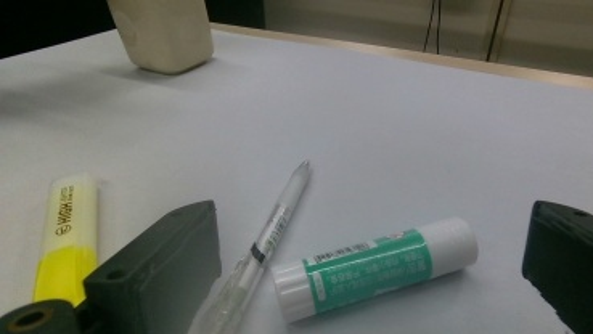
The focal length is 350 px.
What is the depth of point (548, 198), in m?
0.218
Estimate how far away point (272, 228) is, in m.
0.193
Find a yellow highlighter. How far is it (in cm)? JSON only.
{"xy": [66, 265], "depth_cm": 16.7}
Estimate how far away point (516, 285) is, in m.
0.170
